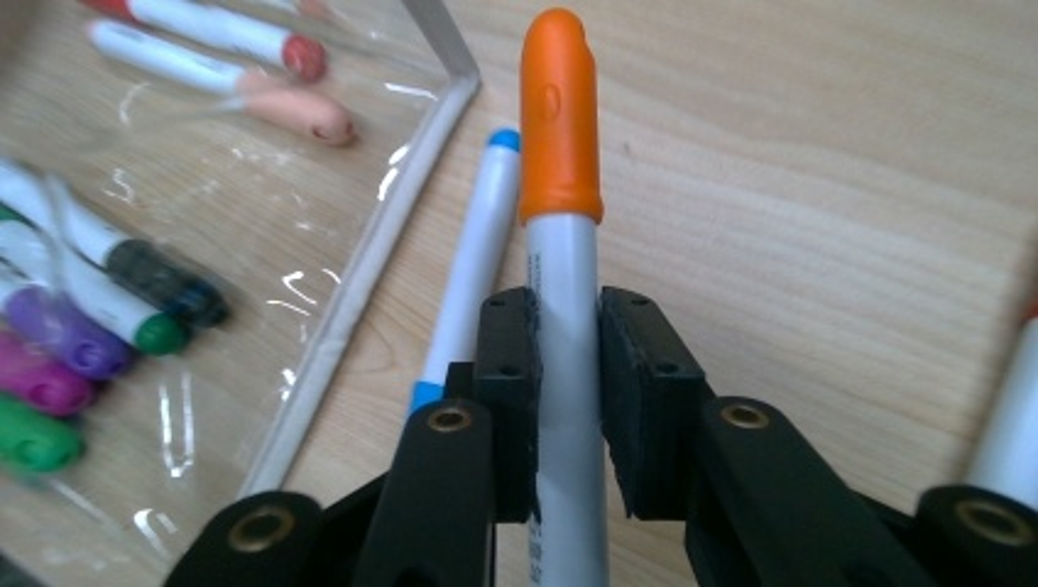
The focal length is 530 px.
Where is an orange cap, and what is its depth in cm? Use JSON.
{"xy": [559, 121], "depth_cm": 10.9}
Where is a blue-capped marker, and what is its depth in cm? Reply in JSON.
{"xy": [473, 267], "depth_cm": 16.9}
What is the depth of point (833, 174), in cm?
17.3
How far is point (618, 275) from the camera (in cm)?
17.5
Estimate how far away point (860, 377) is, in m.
0.16
